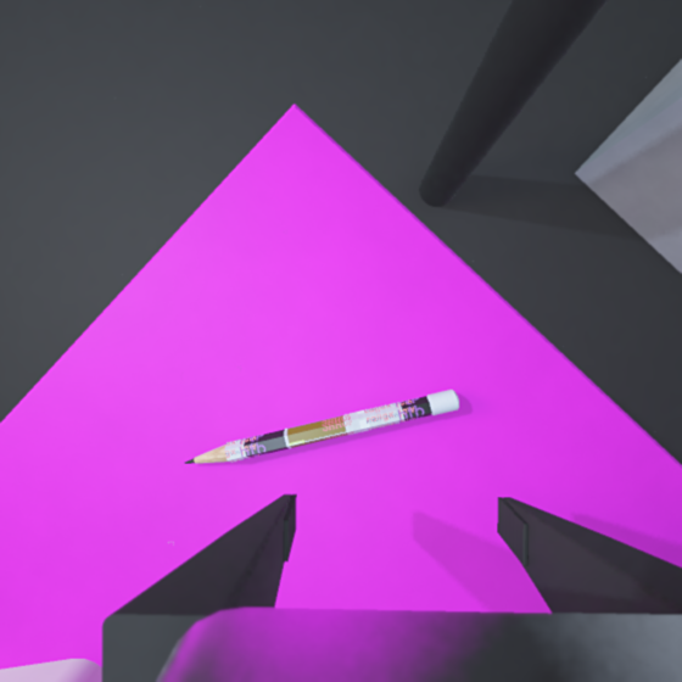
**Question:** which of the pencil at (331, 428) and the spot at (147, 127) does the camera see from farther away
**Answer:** The spot at (147, 127)

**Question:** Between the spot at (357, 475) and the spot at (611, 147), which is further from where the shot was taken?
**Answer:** The spot at (611, 147)

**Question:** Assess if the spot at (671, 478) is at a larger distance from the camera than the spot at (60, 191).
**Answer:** Nope

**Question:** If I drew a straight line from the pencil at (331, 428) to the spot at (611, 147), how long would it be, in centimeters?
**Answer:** 96.7 centimetres

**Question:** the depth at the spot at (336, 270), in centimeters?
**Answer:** 19.3 centimetres

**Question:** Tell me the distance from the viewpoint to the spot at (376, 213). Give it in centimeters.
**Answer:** 19.2 centimetres

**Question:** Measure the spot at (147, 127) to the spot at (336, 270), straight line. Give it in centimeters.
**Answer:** 102.1 centimetres

